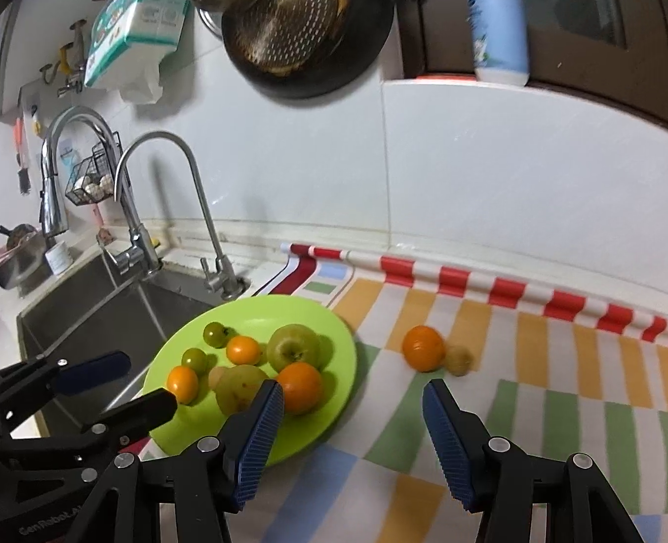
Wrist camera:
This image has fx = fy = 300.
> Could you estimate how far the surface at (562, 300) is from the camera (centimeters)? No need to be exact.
about 27 centimeters
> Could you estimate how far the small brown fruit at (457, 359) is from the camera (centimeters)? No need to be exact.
about 24 centimeters
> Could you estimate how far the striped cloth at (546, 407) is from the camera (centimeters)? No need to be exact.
about 20 centimeters
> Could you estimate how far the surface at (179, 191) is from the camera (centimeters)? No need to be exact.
about 55 centimeters
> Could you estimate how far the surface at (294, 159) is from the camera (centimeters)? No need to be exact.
about 39 centimeters
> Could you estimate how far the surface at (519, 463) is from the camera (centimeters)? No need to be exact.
about 6 centimeters
